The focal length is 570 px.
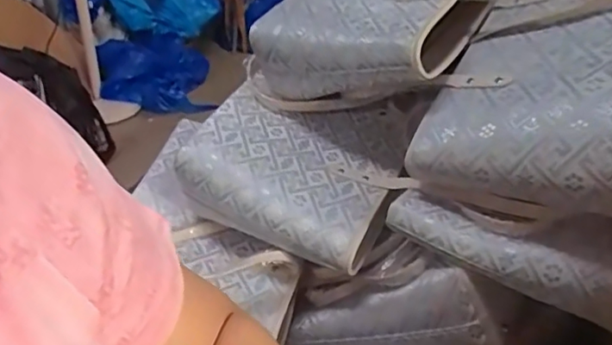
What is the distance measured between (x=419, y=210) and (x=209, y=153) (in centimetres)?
27.8

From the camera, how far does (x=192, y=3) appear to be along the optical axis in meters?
2.69

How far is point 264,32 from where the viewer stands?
2.432 ft

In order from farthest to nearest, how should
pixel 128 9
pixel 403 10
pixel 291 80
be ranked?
1. pixel 128 9
2. pixel 291 80
3. pixel 403 10

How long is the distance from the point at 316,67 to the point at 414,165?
178mm

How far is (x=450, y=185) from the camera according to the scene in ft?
1.92

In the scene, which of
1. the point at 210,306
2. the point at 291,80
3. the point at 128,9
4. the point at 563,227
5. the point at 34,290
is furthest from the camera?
the point at 128,9

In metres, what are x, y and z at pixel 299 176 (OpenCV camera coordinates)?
(-0.008, 0.005, 0.695)

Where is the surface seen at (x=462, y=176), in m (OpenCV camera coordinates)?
(0.155, 0.004, 0.562)

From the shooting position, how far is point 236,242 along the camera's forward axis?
76.1 centimetres

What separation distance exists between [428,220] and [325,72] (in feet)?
0.71

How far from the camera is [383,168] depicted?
2.288 feet

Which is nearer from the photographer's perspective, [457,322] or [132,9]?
[457,322]

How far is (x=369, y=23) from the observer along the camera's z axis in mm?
644

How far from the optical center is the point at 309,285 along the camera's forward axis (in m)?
0.73

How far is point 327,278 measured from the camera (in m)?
0.69

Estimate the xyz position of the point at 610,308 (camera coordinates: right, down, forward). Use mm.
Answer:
(287, 128, 535)

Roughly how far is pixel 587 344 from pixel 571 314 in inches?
1.98

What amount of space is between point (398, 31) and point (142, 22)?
2281 mm

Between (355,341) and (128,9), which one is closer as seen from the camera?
(355,341)

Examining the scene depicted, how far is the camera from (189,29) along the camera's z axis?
2675 millimetres

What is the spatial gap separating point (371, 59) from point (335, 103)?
18.0 centimetres
